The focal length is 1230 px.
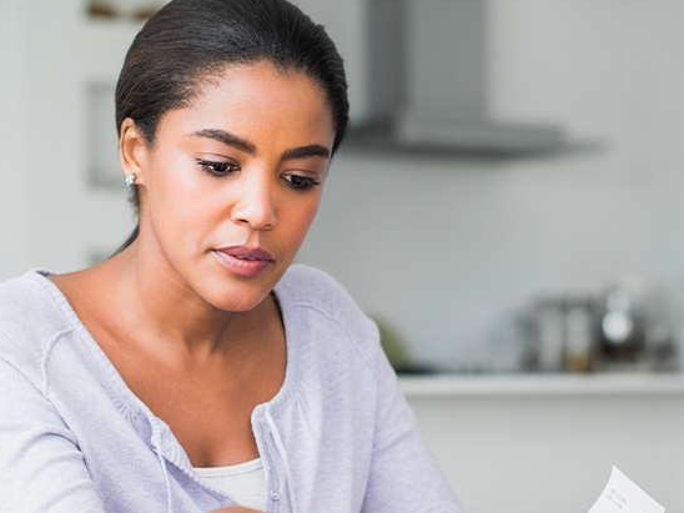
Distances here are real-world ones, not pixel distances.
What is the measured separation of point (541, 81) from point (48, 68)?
2863mm

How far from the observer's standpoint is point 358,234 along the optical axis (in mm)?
4798

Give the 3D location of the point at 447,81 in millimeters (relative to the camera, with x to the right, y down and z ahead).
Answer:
(424, -702, 4943)

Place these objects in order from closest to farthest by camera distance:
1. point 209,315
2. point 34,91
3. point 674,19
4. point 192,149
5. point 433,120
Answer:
point 192,149 → point 209,315 → point 34,91 → point 433,120 → point 674,19

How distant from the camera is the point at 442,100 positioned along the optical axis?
16.2ft

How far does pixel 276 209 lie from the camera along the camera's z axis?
965mm

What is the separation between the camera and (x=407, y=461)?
1213 mm

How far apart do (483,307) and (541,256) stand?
408 mm

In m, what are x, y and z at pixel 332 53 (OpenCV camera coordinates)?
(-0.01, -0.17, 1.04)

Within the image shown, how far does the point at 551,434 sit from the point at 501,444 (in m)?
0.15

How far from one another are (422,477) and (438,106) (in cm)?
381

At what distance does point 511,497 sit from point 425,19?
2272mm

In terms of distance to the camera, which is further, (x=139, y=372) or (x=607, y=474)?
(x=607, y=474)

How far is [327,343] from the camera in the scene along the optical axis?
1.25 m

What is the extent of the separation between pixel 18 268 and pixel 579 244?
3.10 meters

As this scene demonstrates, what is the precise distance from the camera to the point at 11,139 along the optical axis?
10.0 ft

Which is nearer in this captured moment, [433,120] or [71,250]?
[71,250]

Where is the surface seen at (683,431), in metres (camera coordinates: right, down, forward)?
(0.97, 0.50, 3.46)

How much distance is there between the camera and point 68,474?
2.90 ft

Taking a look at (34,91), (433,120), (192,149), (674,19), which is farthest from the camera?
(674,19)

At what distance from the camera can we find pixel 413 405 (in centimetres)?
321

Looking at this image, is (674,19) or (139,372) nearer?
(139,372)

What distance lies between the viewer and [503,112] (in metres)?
5.31
